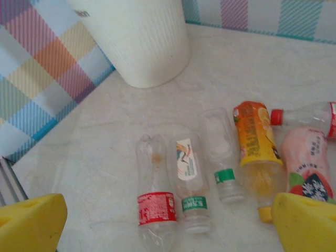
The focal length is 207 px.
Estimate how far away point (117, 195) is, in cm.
41.7
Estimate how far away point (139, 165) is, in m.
0.384
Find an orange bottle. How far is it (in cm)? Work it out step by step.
Position in the image: (256, 144)
Edges: (252, 101), (269, 222)
Size in the image = sqrt((269 - 252)**2 + (222 - 101)**2) = 122 px
True size ~ 19.8 cm
Distance from the camera = focal length * true size / size in the image = 207 * 19.8 / 122 = 33.6 cm
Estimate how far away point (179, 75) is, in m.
0.568
